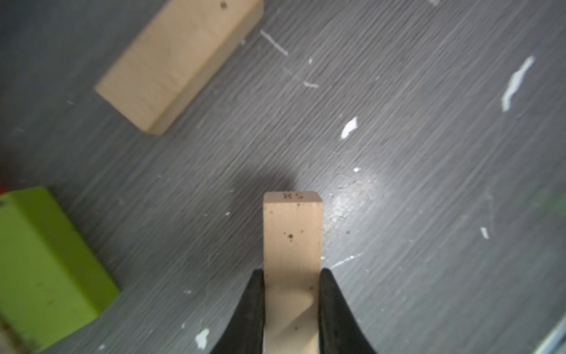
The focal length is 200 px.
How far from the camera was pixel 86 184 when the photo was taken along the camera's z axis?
0.094m

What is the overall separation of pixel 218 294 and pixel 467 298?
160mm

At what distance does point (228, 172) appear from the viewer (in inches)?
3.99

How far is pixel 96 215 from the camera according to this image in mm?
96

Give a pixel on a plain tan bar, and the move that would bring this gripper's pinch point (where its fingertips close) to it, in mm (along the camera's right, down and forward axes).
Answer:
(293, 232), offset (2, -27, -15)

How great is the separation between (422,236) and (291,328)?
94mm

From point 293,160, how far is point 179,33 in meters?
0.071

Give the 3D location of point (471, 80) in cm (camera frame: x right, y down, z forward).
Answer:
(10.8, -4.9, 11.7)

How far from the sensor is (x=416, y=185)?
119mm

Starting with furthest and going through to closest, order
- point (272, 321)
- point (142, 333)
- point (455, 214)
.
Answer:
point (455, 214) → point (142, 333) → point (272, 321)

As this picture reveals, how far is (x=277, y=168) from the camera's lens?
10.5 centimetres

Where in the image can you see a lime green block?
(46, 266)

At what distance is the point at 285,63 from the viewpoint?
101mm

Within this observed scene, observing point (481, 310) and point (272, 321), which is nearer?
point (272, 321)

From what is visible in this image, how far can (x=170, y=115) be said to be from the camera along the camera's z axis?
0.088 metres

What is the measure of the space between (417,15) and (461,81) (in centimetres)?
4.5

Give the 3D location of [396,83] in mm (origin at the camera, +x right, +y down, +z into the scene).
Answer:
(60, -45, 111)

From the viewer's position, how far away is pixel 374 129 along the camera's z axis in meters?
0.111

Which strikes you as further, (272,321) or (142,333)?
(142,333)
